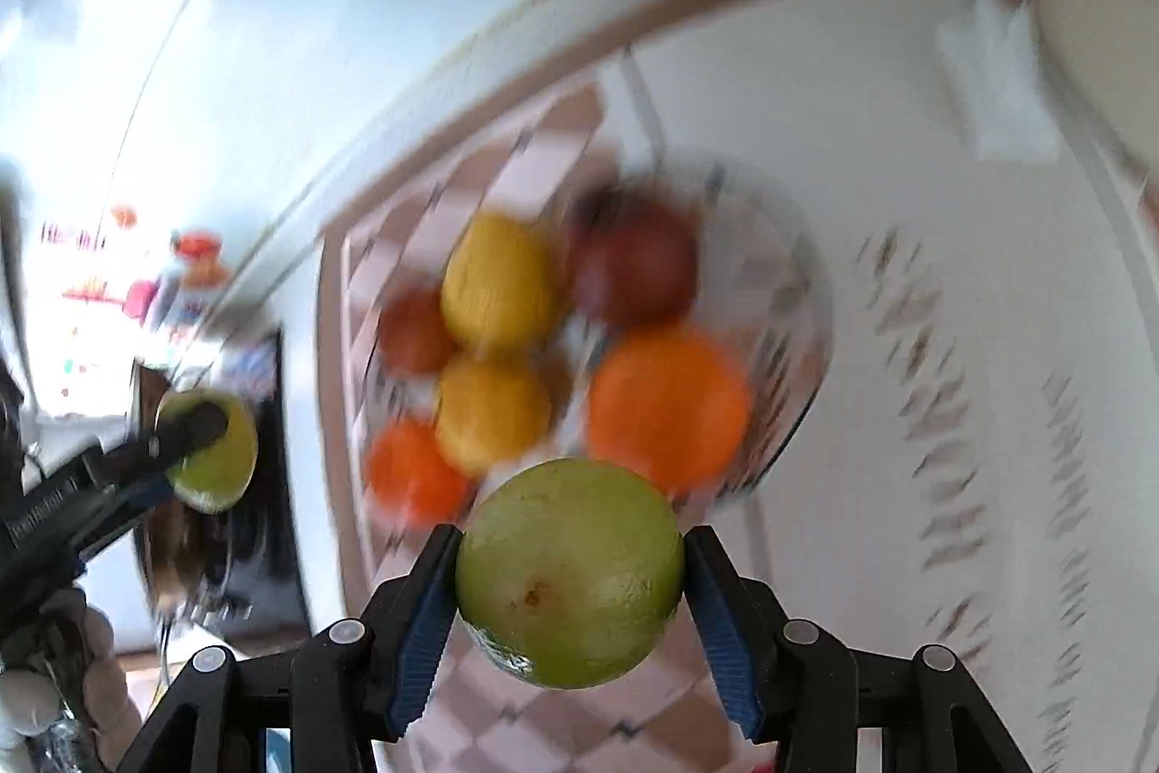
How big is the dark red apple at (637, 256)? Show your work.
Real size ≈ 5.1 cm
Edges: (562, 256), (698, 256)
Size in the image = 698 - 562 = 136 px
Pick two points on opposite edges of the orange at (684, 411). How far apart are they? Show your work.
Real size ≈ 5.9 cm
Edges: (597, 369), (741, 440)
Size in the image = sqrt((741 - 597)^2 + (440 - 369)^2) = 161 px
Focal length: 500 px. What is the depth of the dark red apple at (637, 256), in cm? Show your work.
Distance = focal length * real size / size in the image = 500 * 5.1 / 136 = 18.8 cm
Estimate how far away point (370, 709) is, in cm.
6.1
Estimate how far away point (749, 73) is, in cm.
20.6
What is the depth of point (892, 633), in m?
0.161
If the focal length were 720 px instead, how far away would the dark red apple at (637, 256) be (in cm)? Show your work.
Distance = focal length * real size / size in the image = 720 * 5.1 / 136 = 27.0 cm
